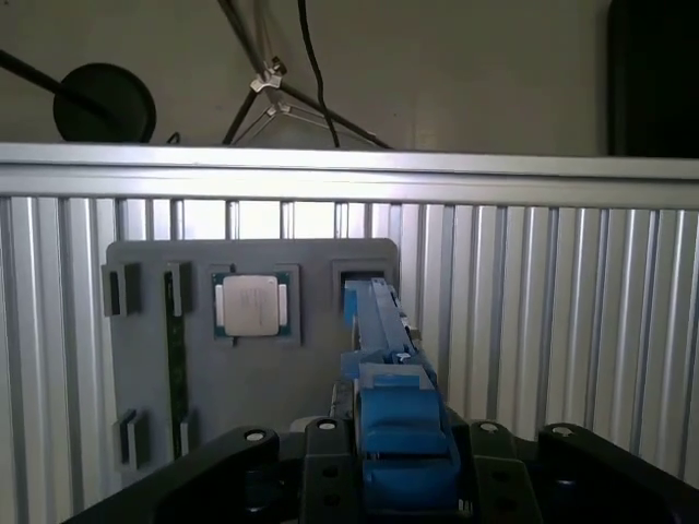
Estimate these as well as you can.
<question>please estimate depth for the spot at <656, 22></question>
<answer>1057 millimeters</answer>
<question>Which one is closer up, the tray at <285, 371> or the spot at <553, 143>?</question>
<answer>The tray at <285, 371></answer>
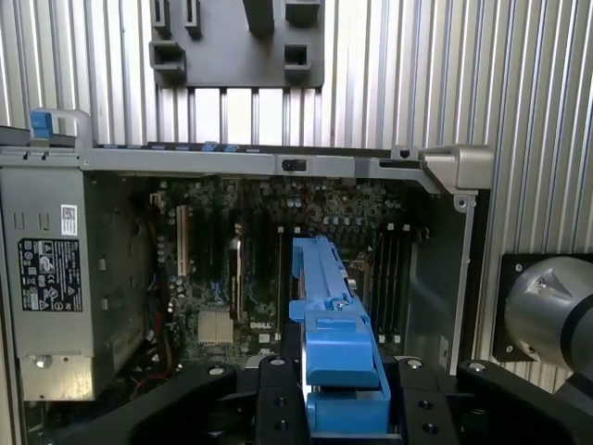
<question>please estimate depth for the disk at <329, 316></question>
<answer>124 millimeters</answer>
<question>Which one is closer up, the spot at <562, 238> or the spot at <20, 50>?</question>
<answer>The spot at <20, 50></answer>
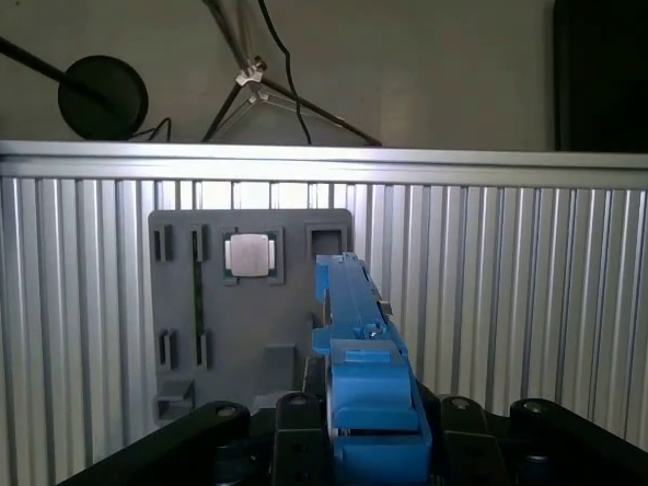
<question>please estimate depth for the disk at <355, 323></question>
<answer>147 millimeters</answer>
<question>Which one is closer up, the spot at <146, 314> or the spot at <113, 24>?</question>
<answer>The spot at <146, 314></answer>
